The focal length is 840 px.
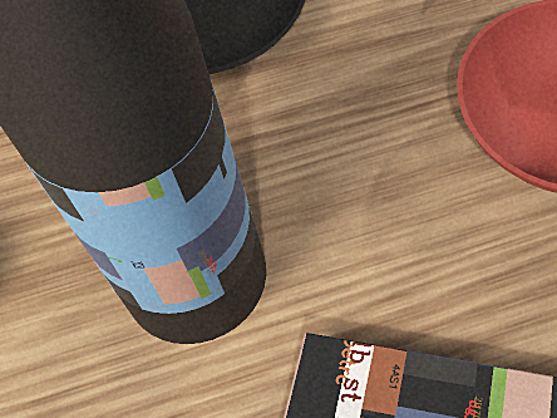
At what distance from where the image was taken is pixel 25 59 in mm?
262

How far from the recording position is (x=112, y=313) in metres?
0.450

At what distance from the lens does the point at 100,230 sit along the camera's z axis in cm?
33.4

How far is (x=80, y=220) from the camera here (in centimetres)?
33.3

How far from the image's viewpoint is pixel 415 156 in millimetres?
475

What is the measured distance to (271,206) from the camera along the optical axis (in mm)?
471

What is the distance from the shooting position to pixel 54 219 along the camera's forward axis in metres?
0.484

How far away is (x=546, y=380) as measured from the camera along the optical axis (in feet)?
1.230
